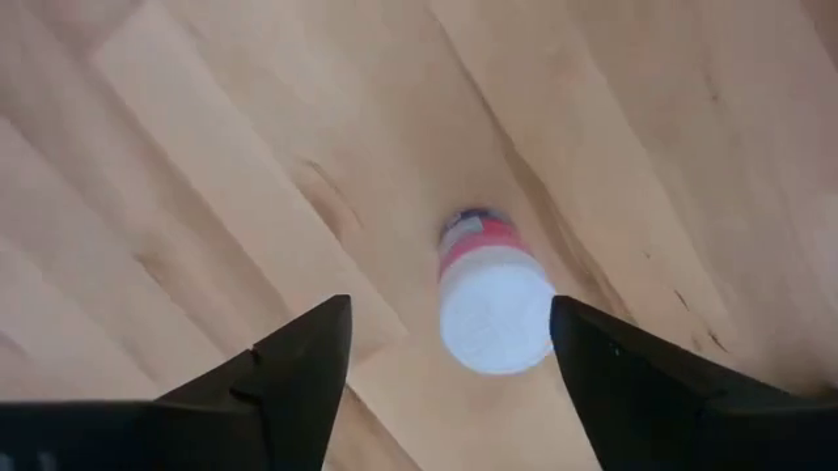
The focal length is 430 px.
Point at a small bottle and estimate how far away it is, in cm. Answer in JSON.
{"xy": [491, 308], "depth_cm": 12.9}
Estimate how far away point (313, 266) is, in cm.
21.0
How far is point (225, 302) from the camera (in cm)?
21.8
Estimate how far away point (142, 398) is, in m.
0.24
